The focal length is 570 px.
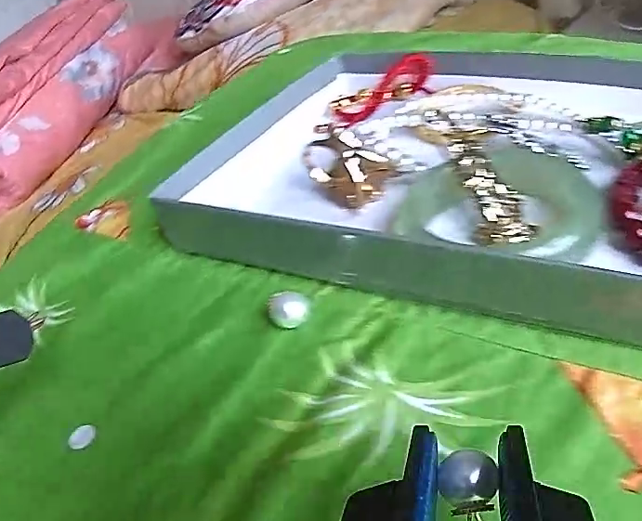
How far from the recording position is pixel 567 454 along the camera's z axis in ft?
0.454

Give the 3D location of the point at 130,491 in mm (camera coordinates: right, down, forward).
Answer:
(-68, 75, 177)

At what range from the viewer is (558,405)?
0.497 feet

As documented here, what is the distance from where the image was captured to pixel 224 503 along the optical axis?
0.531 feet

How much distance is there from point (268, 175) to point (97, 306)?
0.374ft

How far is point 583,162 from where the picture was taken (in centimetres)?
23.8

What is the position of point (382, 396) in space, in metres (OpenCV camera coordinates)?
(0.019, 0.042, 0.175)

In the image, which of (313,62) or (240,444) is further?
(313,62)

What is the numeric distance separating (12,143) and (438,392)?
100.2cm

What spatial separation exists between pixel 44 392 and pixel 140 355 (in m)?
0.055

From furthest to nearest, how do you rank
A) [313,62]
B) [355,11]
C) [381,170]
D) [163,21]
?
1. [163,21]
2. [355,11]
3. [313,62]
4. [381,170]

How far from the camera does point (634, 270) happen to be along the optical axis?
180 millimetres

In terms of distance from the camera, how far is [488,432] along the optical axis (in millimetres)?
152

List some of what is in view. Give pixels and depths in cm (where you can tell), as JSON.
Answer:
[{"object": "grey pearl earring", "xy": [470, 474], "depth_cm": 10.5}, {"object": "red cord", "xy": [401, 77]}, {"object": "pale green bangle", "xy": [556, 240]}, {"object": "shallow grey box", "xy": [507, 296], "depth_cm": 17.3}, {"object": "loose white pearl earring", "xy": [287, 311], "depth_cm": 20.9}]

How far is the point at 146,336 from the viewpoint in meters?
0.238

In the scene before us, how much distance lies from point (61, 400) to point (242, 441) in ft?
0.328

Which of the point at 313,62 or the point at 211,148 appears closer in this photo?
the point at 211,148

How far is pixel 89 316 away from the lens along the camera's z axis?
10.47 inches
